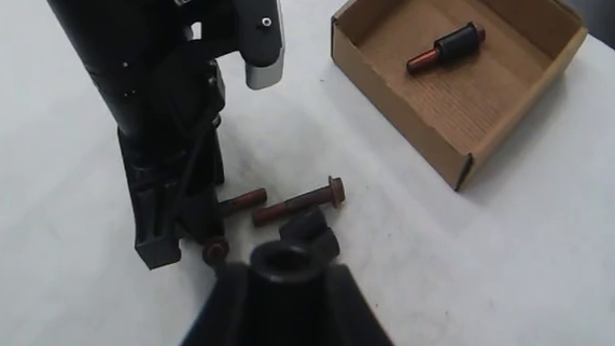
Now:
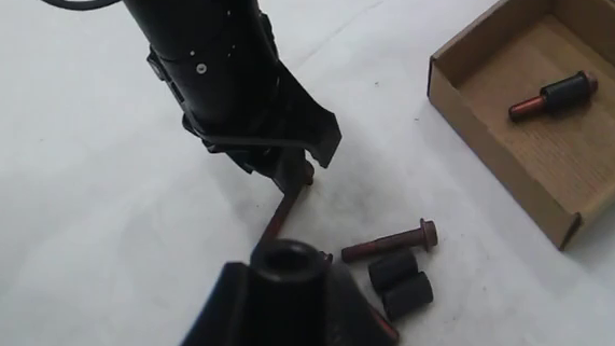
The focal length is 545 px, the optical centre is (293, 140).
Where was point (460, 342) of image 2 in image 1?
[368, 288]
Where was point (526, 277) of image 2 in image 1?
[426, 221]
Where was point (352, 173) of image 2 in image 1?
[260, 136]
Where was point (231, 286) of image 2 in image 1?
on the gripper
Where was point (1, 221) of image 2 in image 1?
out of view
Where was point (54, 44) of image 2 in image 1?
out of view
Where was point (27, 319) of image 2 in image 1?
out of view
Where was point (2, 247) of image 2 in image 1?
out of view
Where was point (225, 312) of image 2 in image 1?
on the gripper
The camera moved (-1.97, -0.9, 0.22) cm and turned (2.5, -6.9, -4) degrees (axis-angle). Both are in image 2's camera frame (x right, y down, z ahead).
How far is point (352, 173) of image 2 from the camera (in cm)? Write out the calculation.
Match in image 1: (260, 136)
Lens distortion: small
Without the rotation = (260, 136) rotated by (-2.5, 6.9, 4) degrees = (325, 160)
Parallax in x = 325 - 352 = -27 px
Pixels from centre = 325 - 293 = 32 px
Depth = (focal length × move right - pixels from centre × move ahead) / parallax = (545 × (-1.97) - 32 × 0.22) / (-27) = (-1073.65 - 7.04) / (-27) = -1080.69 / (-27) = 40.0 cm
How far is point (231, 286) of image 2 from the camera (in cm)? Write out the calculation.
Match in image 1: it moves with the camera, so can't triangulate
Depth ≈ 10.8 cm
